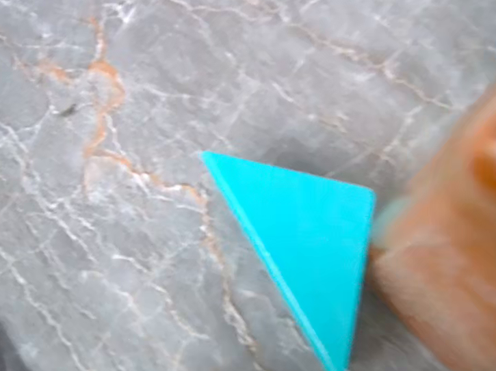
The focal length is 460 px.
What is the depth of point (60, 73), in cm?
14.6
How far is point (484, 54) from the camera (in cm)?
14.1
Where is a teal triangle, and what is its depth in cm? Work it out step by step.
Pixel: (308, 234)
Endpoints: (267, 271), (374, 209)
Apparent size = √((374 − 267)² + (271 − 209)²) = 124 px
Physical size ≈ 2.7 cm
Depth = focal length × physical size ÷ apparent size = 460 × 2.7 ÷ 124 = 10.0 cm
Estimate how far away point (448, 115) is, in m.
0.138
